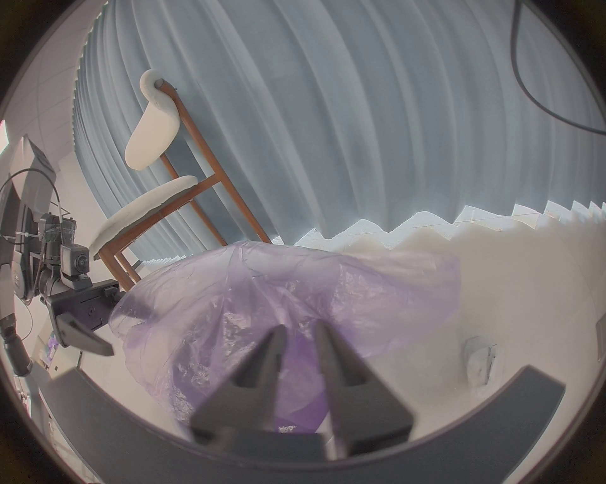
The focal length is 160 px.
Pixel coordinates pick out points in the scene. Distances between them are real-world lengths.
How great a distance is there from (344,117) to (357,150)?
9.8 centimetres

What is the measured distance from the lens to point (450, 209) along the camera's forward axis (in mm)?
375

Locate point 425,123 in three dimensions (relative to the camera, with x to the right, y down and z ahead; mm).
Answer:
(325, -312, 307)

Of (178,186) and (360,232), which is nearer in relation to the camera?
(178,186)

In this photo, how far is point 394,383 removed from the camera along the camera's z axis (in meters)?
0.211

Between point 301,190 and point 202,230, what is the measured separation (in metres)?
0.623

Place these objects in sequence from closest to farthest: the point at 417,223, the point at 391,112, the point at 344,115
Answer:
the point at 391,112 → the point at 344,115 → the point at 417,223

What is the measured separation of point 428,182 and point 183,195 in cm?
74.0

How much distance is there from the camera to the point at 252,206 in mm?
599

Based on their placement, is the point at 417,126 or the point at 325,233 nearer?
the point at 417,126

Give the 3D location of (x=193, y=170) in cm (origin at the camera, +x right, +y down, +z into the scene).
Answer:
(-46.9, -31.3, 59.9)

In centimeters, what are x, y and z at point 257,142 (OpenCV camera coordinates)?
(-14.4, -32.2, 47.1)

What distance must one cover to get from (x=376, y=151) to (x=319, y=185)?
190 mm

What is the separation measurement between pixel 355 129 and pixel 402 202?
250 mm

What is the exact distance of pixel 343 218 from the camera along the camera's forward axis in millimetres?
561

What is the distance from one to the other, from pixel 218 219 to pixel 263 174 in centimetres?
37.8

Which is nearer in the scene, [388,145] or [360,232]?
[388,145]

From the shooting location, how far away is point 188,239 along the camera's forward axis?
96.7cm

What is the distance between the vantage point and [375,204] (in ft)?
1.537

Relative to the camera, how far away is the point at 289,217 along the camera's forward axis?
0.619m

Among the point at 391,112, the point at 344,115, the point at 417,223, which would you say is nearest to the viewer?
the point at 391,112

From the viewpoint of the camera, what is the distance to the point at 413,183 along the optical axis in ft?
1.414

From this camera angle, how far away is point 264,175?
20.58 inches
